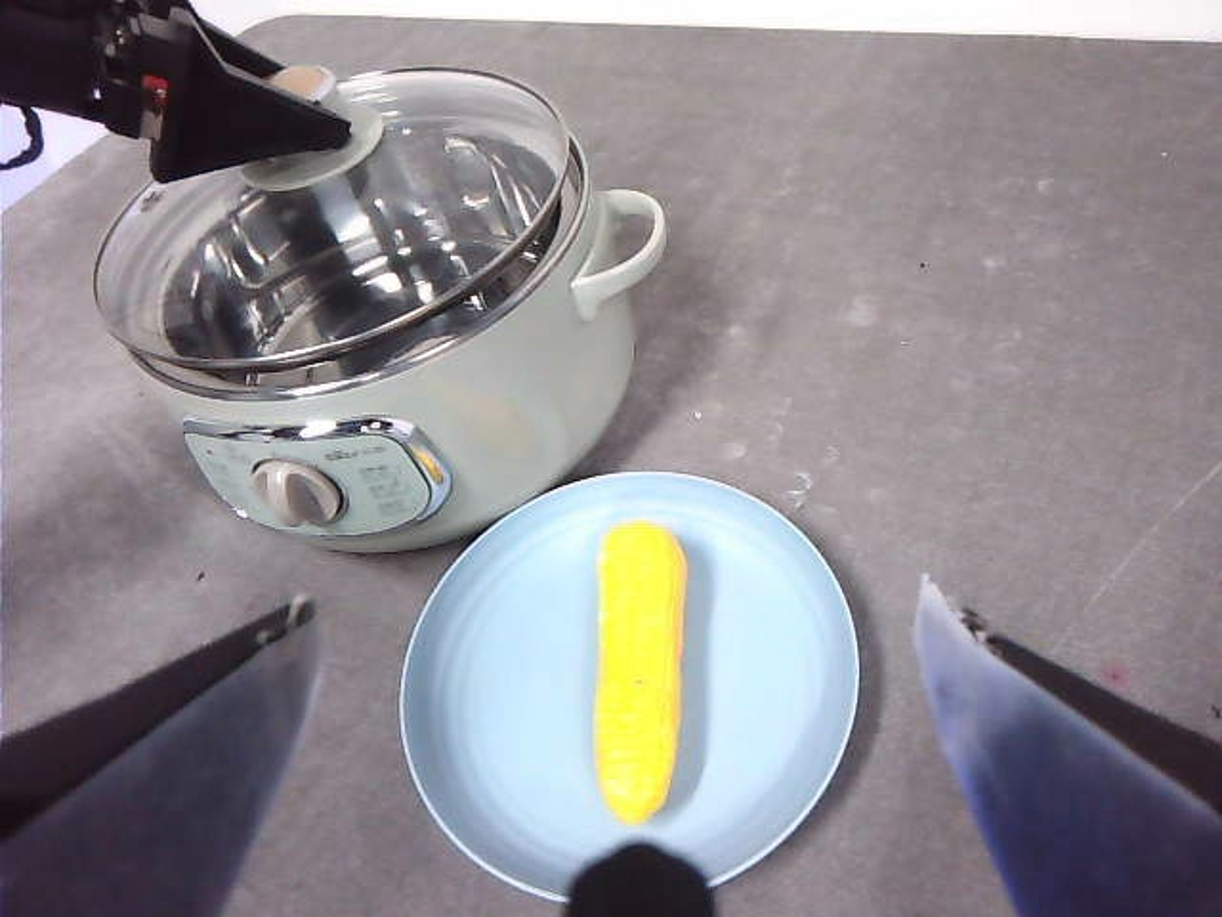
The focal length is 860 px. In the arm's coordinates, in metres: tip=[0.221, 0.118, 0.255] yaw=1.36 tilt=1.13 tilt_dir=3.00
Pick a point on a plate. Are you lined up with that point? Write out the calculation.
Plate: at (503, 650)
Where the gripper would land, going straight down: below the image
Offset right in the image ≈ -0.090 m
Offset up in the image ≈ 0.137 m
Image right, in the arm's axes = (cos(yaw), sin(yaw)) = (cos(1.36), sin(1.36)) = (0.209, 0.978)
Image up, in the arm's axes = (-sin(yaw), cos(yaw)) = (-0.978, 0.209)
Move = offset right × image right + offset up × image up = -0.090 × (0.209, 0.978) + 0.137 × (-0.978, 0.209) = (-0.153, -0.059) m
New position = tip + move = (0.221, 0.118) + (-0.153, -0.059) = (0.068, 0.059) m
Distance to move = √((-0.153)² + (-0.059)²) = 0.164 m
Lined up (within 0.02 m)? 0.164 ≥ 0.02, so no
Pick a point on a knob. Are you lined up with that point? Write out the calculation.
Knob: at (294, 488)
Where the gripper would land, going straight down: below the image
Offset right in the image ≈ -0.166 m
Offset up in the image ≈ 0.174 m
Image right, in the arm's axes = (cos(yaw), sin(yaw)) = (cos(1.36), sin(1.36)) = (0.209, 0.978)
Image up, in the arm's axes = (-sin(yaw), cos(yaw)) = (-0.978, 0.209)
Move = offset right × image right + offset up × image up = -0.166 × (0.209, 0.978) + 0.174 × (-0.978, 0.209) = (-0.205, -0.126) m
New position = tip + move = (0.221, 0.118) + (-0.205, -0.126) = (0.016, -0.008) m
Distance to move = √((-0.205)² + (-0.126)²) = 0.241 m
Lined up (within 0.02 m)? 0.241 ≥ 0.02, so no
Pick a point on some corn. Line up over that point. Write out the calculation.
Corn: at (642, 568)
Where the gripper would land, going straight down: below the image
Offset right in the image ≈ -0.019 m
Offset up in the image ≈ 0.151 m
Image right, in the arm's axes = (cos(yaw), sin(yaw)) = (cos(1.36), sin(1.36)) = (0.209, 0.978)
Image up, in the arm's axes = (-sin(yaw), cos(yaw)) = (-0.978, 0.209)
Move = offset right × image right + offset up × image up = -0.019 × (0.209, 0.978) + 0.151 × (-0.978, 0.209) = (-0.152, 0.013) m
New position = tip + move = (0.221, 0.118) + (-0.152, 0.013) = (0.069, 0.131) m
Distance to move = √((-0.152)² + 0.013²) = 0.153 m
Lined up already (within 0.02 m)? 0.153 ≥ 0.02, so no
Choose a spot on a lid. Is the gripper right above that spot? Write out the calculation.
Lid: at (222, 272)
Where the gripper would land, going straight down: below the image
Offset right in the image ≈ -0.241 m
Offset up in the image ≈ 0.322 m
Image right, in the arm's axes = (cos(yaw), sin(yaw)) = (cos(1.36), sin(1.36)) = (0.209, 0.978)
Image up, in the arm's axes = (-sin(yaw), cos(yaw)) = (-0.978, 0.209)
Move = offset right × image right + offset up × image up = -0.241 × (0.209, 0.978) + 0.322 × (-0.978, 0.209) = (-0.365, -0.168) m
New position = tip + move = (0.221, 0.118) + (-0.365, -0.168) = (-0.144, -0.050) m
Distance to move = √((-0.365)² + (-0.168)²) = 0.402 m
Lined up (within 0.02 m)? 0.402 ≥ 0.02, so no
